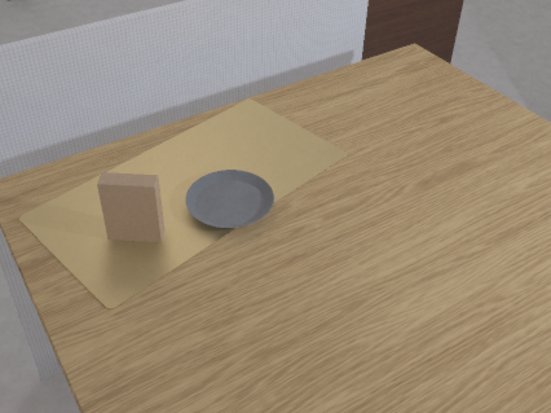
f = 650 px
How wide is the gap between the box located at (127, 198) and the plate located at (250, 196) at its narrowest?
approx. 5 cm
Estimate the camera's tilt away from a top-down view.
approx. 48°
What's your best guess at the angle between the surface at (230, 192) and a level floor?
approx. 0°
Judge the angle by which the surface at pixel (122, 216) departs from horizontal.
approx. 90°
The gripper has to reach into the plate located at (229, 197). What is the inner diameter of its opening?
approx. 16 cm
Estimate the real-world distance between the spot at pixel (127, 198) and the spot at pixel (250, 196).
approx. 25 cm
